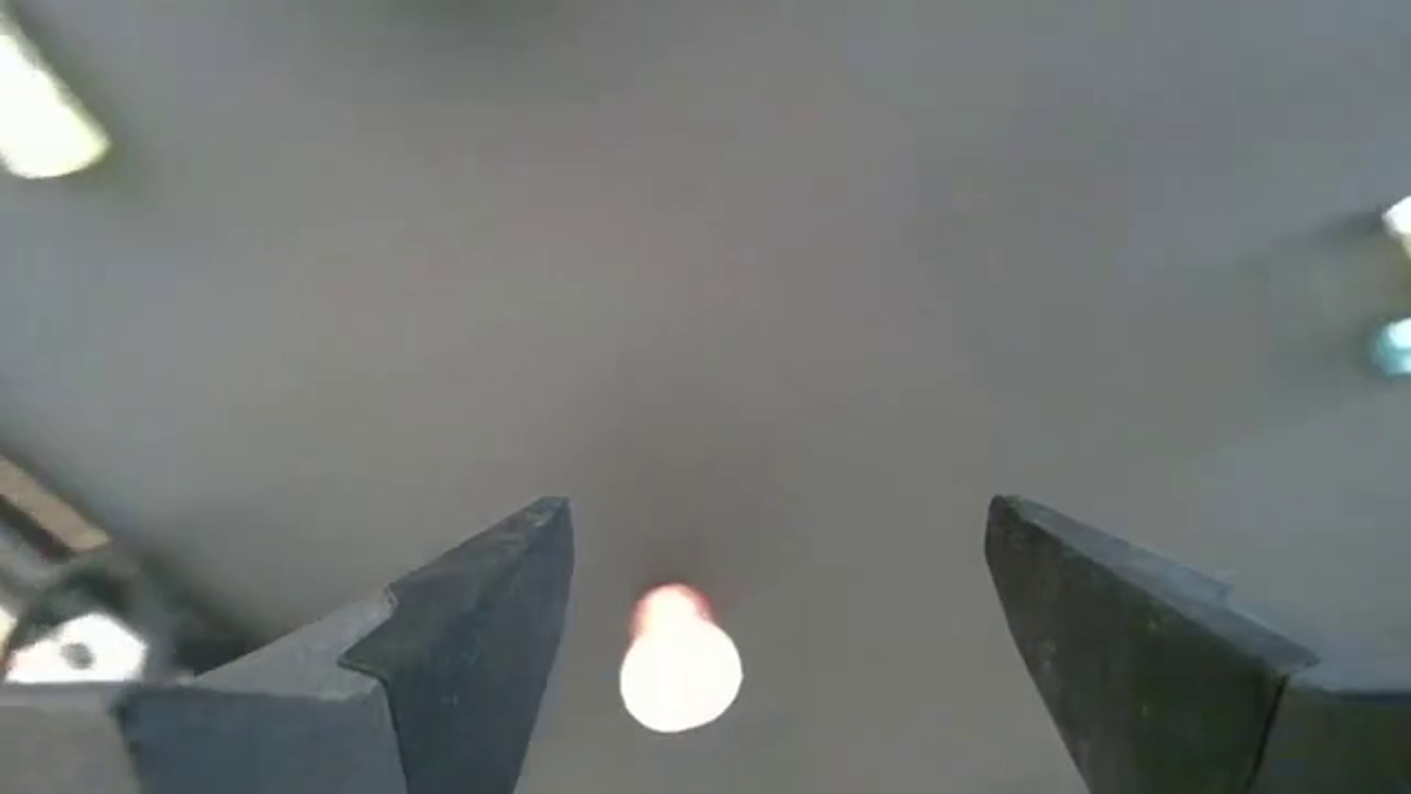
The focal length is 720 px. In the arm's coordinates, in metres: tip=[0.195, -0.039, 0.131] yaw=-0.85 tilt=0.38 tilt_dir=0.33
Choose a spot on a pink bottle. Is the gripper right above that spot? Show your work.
Pink bottle: at (677, 658)
Spot straight below the gripper: (680, 460)
Error right in the picture ~ -0.008 m
Error up in the picture ~ -0.046 m
Picture right, in the arm's axes = (cos(yaw), sin(yaw)) = (cos(-0.85), sin(-0.85)) = (0.660, -0.751)
Picture up, in the arm's axes = (-sin(yaw), cos(yaw)) = (0.751, 0.660)
Move = error right * picture right + error up * picture up = -0.008 * (0.660, -0.751) + (-0.046) * (0.751, 0.660) = (-0.040, -0.024) m
Target = tip + move = (0.195, -0.039) + (-0.040, -0.024) = (0.155, -0.063) m
Distance to move = sqrt((-0.040)**2 + (-0.024)**2) = 0.047 m
Lined up (within 0.02 m)? 0.047 >= 0.02, so no
